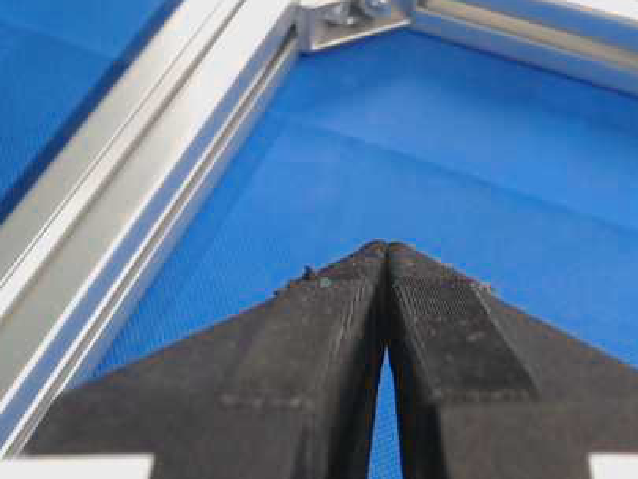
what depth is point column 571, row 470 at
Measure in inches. Roughly 2.7 inches from the viewpoint.
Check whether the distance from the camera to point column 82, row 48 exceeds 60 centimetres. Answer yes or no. no
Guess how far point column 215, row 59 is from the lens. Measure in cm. Somewhere near 29.2 centimetres.
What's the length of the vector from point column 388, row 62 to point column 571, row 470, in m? Just about 0.261 metres.
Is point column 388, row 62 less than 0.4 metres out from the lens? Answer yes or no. yes
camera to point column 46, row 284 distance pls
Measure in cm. It's about 24.3 centimetres away.
